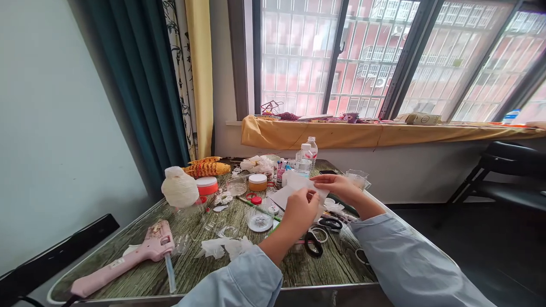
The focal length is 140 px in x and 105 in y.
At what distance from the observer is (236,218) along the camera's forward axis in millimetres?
377

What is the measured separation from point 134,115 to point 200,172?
369 millimetres

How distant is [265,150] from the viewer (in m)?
0.841

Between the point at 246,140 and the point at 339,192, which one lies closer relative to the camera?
the point at 339,192

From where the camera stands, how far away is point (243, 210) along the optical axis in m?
0.405

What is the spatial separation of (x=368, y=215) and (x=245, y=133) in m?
0.606

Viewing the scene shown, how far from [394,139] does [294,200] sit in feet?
3.149

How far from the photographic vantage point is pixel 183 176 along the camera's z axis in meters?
0.346

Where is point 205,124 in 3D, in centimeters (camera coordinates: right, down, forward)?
(-30.7, -17.9, 64.2)

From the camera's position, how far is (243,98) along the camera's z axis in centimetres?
71.7

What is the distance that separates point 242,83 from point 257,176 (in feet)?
1.999

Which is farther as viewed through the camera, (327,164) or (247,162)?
(327,164)

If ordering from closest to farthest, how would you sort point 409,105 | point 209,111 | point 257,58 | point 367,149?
point 209,111, point 367,149, point 257,58, point 409,105

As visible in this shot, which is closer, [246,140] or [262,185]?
[262,185]

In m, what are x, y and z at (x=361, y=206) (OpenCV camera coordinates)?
(0.188, 0.150, 0.281)

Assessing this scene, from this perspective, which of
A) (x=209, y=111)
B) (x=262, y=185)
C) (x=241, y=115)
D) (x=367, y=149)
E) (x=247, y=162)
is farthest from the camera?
(x=367, y=149)

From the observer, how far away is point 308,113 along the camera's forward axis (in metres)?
1.510

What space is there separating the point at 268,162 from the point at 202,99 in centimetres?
43.8

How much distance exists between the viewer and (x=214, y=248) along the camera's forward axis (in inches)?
10.35

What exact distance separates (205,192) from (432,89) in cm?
266.3

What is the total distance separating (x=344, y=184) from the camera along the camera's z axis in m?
0.315

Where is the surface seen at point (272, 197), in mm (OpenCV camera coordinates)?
(-1, 194, 460)

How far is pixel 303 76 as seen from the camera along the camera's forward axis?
1346 mm
